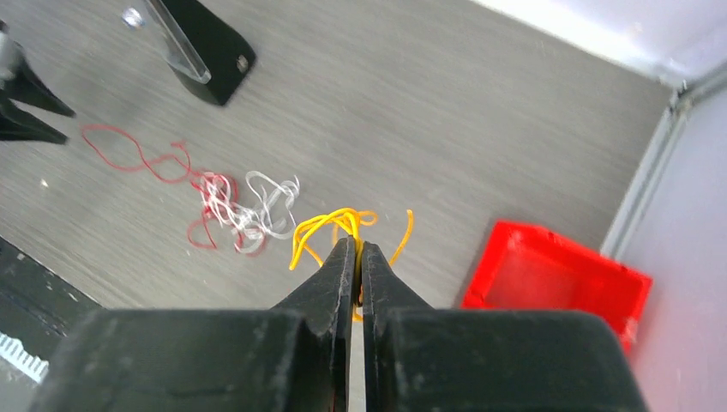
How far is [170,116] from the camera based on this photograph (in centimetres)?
59.1

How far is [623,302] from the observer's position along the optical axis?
440 millimetres

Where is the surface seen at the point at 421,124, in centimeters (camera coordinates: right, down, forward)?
(8.5, -12.7, 56.6)

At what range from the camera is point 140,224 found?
0.558 m

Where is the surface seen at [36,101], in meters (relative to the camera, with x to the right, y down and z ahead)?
(-0.433, -0.139, 0.483)

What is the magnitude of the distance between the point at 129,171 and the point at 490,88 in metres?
0.579

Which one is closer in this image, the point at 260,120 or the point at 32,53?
the point at 260,120

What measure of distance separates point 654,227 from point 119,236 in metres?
0.765

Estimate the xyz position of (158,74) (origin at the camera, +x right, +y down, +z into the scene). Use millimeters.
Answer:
(-343, -220, 607)

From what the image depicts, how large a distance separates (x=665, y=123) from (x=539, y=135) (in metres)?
0.188

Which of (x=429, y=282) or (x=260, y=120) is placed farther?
(x=260, y=120)

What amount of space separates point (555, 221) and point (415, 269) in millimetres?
212

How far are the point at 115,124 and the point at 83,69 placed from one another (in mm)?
121

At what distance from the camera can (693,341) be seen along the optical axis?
0.357 m

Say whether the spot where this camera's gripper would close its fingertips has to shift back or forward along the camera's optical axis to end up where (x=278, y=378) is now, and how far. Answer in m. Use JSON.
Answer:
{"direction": "back", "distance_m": 0.116}

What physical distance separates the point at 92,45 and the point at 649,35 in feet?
2.909

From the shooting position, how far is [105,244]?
1.819 ft

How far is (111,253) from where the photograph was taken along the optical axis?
0.551 metres

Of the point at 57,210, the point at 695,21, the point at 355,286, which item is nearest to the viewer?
the point at 355,286

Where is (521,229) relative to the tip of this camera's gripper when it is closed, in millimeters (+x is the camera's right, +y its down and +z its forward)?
(200, 11, 316)

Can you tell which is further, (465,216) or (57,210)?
(57,210)

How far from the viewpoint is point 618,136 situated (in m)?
0.547

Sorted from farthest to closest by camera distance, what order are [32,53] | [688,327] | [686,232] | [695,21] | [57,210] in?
[32,53]
[57,210]
[695,21]
[686,232]
[688,327]

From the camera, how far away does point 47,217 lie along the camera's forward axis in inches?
22.35

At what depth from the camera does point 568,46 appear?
580 mm

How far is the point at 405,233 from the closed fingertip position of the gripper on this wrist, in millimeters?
390

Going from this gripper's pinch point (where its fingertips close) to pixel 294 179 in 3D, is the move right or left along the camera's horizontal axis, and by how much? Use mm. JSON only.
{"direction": "left", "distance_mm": 104}
